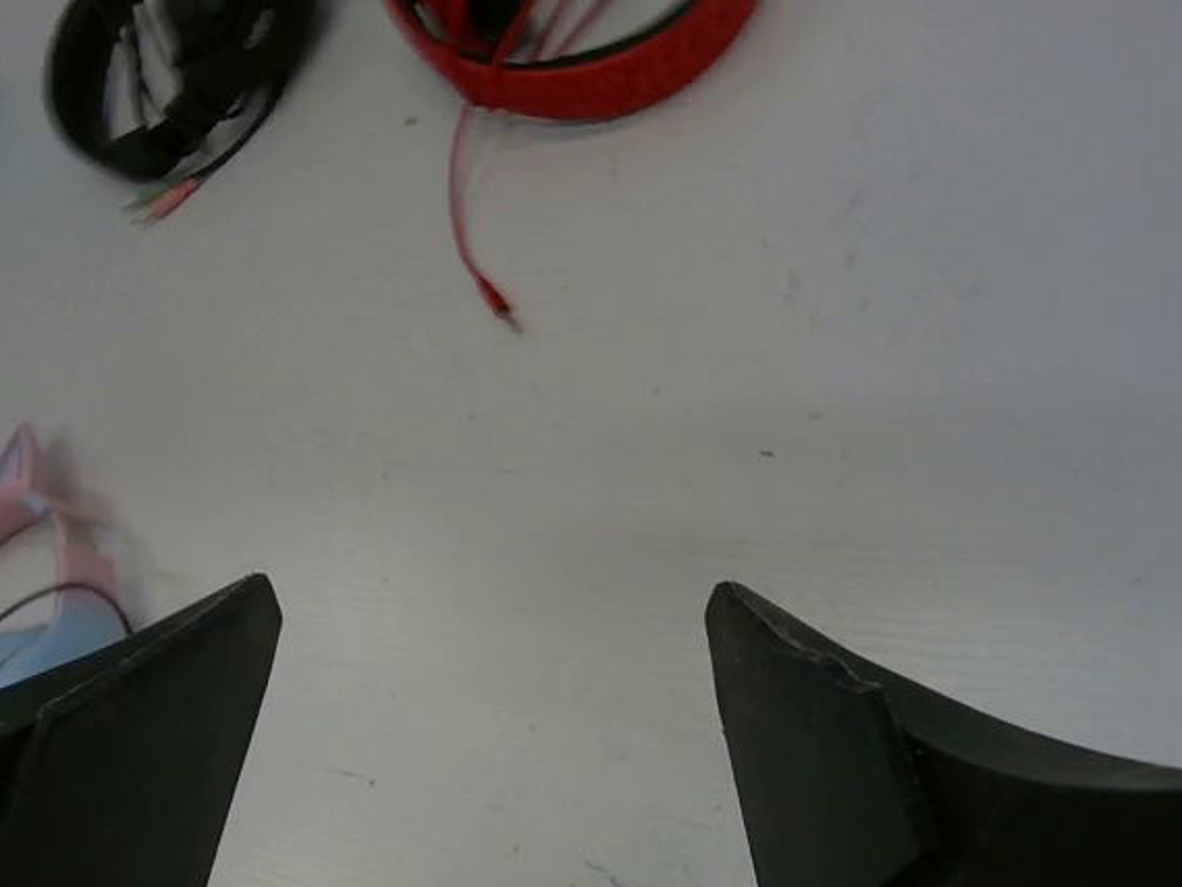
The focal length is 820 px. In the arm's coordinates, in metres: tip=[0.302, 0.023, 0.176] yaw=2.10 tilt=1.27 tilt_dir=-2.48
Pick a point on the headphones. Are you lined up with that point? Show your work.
Headphones: at (237, 46)
Spot straight below the gripper: (681, 705)
Offset right in the image: about -0.207 m
Offset up in the image: about 0.348 m
Image right, in the arm's axes = (cos(yaw), sin(yaw)) = (cos(2.10), sin(2.10)) = (-0.505, 0.863)
Image up, in the arm's axes = (-sin(yaw), cos(yaw)) = (-0.863, -0.505)
Move = offset right * image right + offset up * image up = -0.207 * (-0.505, 0.863) + 0.348 * (-0.863, -0.505) = (-0.196, -0.354) m
New position = tip + move = (0.302, 0.023) + (-0.196, -0.354) = (0.106, -0.331) m
Distance to move = sqrt((-0.196)^2 + (-0.354)^2) = 0.405 m
Lined up (within 0.02 m)? 0.405 >= 0.02, so no
